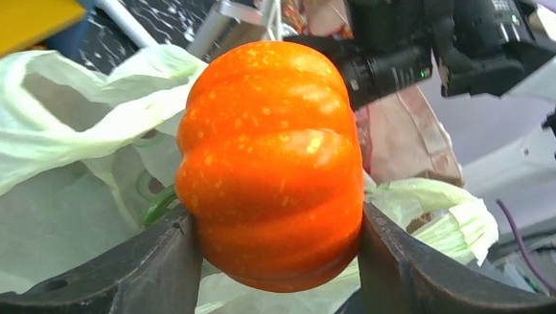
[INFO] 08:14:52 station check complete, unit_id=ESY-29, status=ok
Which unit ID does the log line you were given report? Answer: ESY-29
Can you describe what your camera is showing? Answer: A shiny, ribbed orange-red object that looks like a small pumpkin is held between dark gripper fingers, with a pale-green bag behind it and a brown paper bag and black robotic equipment in the background.
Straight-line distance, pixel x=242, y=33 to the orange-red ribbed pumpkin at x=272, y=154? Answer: 39.1 centimeters
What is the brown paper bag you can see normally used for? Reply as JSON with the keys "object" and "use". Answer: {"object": "brown paper bag", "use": "carrying or holding items such as shopping"}
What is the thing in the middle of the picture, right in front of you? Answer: A ribbed orange-red pumpkin-like object
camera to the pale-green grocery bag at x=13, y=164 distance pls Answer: 18.4 centimeters
